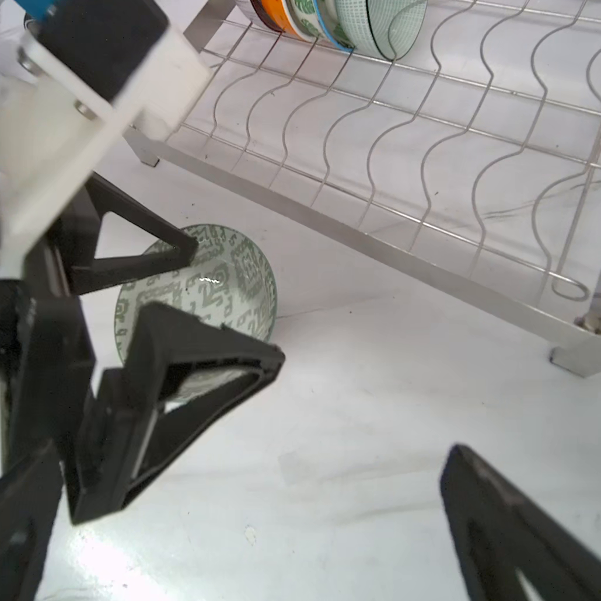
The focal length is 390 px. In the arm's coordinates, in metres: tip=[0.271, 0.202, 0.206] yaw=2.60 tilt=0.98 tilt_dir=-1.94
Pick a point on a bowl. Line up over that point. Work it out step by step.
Bowl: pixel (201, 290)
Spot straight below the gripper: (314, 467)
Gap right in the picture ≈ -0.080 m
Gap up in the picture ≈ 0.119 m
Picture right, in the arm's axes = (cos(yaw), sin(yaw)) = (cos(2.60), sin(2.60)) = (-0.857, 0.516)
Picture up, in the arm's axes = (-sin(yaw), cos(yaw)) = (-0.516, -0.857)
Move = gap right * picture right + gap up * picture up = -0.080 * (-0.857, 0.516) + 0.119 * (-0.516, -0.857) = (0.007, -0.143) m
Target = tip + move = (0.271, 0.202) + (0.007, -0.143) = (0.278, 0.059) m
Distance to move = sqrt(0.007^2 + (-0.143)^2) = 0.143 m
Lined up to begin with (within 0.02 m)? 0.143 >= 0.02, so no
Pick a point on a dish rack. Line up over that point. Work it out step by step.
Dish rack: pixel (470, 159)
Spot straight below the gripper: (314, 467)
Gap right in the picture ≈ 0.142 m
Gap up in the picture ≈ 0.204 m
Picture right, in the arm's axes = (cos(yaw), sin(yaw)) = (cos(2.60), sin(2.60)) = (-0.857, 0.516)
Picture up, in the arm's axes = (-sin(yaw), cos(yaw)) = (-0.516, -0.857)
Move = gap right * picture right + gap up * picture up = 0.142 * (-0.857, 0.516) + 0.204 * (-0.516, -0.857) = (-0.227, -0.102) m
Target = tip + move = (0.271, 0.202) + (-0.227, -0.102) = (0.044, 0.100) m
Distance to move = sqrt((-0.227)^2 + (-0.102)^2) = 0.249 m
Lined up to begin with (within 0.02 m)? 0.249 >= 0.02, so no
